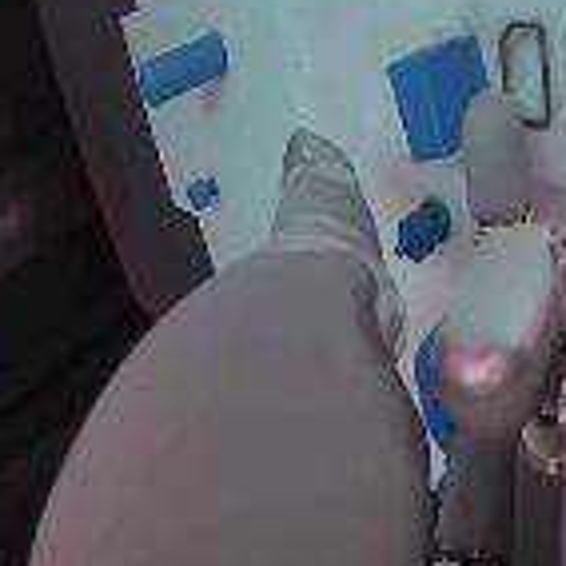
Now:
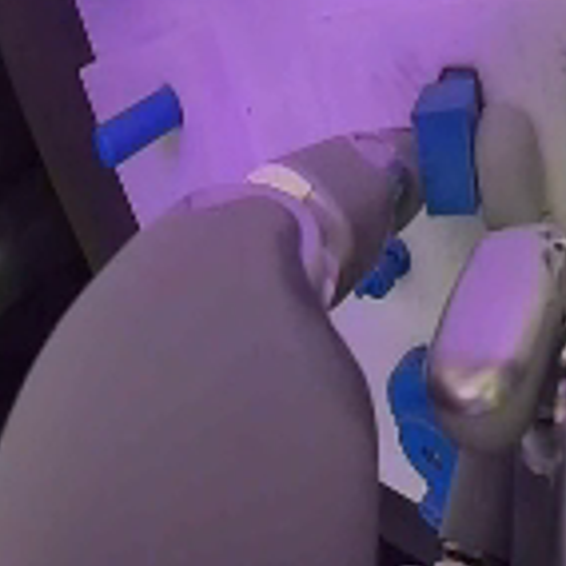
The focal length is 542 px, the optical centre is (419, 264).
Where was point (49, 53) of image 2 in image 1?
[87, 2]
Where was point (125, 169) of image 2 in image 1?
[158, 116]
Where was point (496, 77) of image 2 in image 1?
[562, 35]
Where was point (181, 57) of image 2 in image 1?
[231, 6]
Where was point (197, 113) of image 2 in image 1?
[242, 64]
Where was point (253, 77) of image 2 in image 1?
[304, 30]
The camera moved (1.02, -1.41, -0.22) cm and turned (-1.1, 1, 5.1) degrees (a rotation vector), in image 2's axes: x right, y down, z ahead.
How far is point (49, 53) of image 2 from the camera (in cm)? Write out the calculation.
In image 1: (87, 2)
Lens distortion: too large to triangulate
Depth ≈ 37.1 cm
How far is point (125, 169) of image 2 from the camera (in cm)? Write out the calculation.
In image 1: (158, 116)
Lens distortion: too large to triangulate
Depth ≈ 31.0 cm
